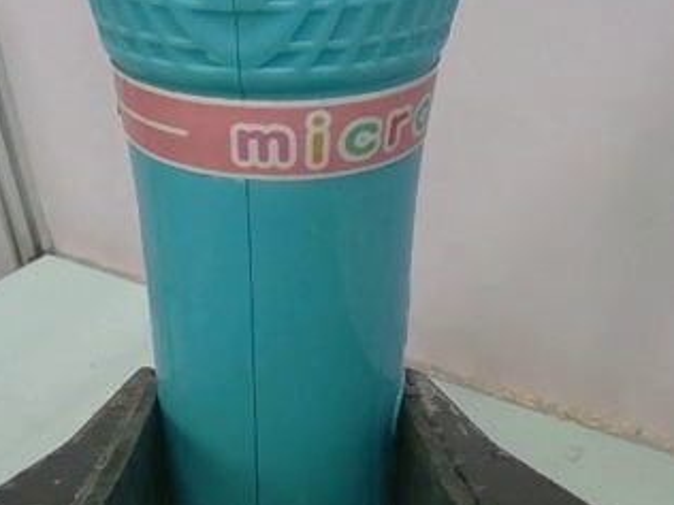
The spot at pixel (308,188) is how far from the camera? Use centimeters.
10
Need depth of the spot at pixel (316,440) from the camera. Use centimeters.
11
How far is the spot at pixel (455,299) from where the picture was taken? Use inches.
24
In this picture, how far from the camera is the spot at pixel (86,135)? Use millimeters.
776
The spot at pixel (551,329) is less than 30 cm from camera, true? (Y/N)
N.
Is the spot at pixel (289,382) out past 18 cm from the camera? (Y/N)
N.
